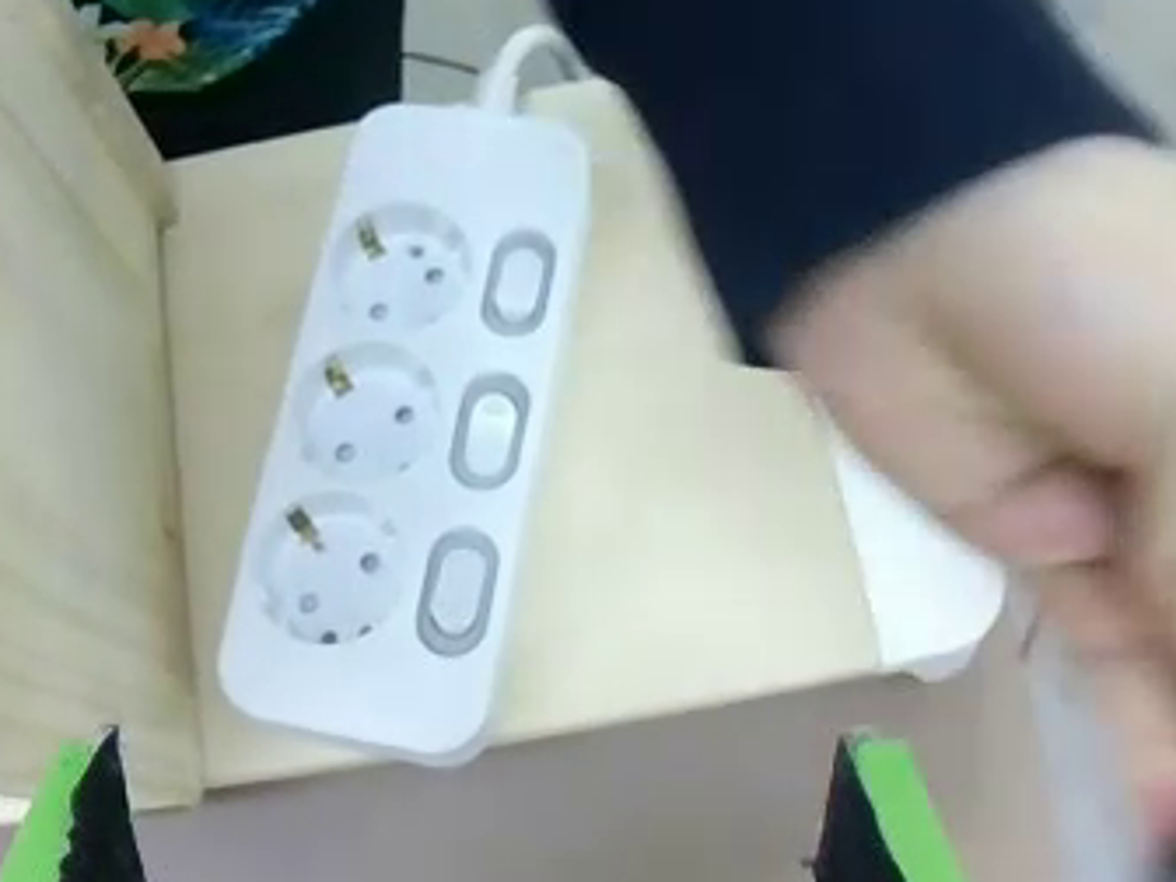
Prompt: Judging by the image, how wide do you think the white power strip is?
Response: roughly 7.3 cm

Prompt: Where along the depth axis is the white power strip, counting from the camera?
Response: Roughly 31.0 cm from the viewpoint.

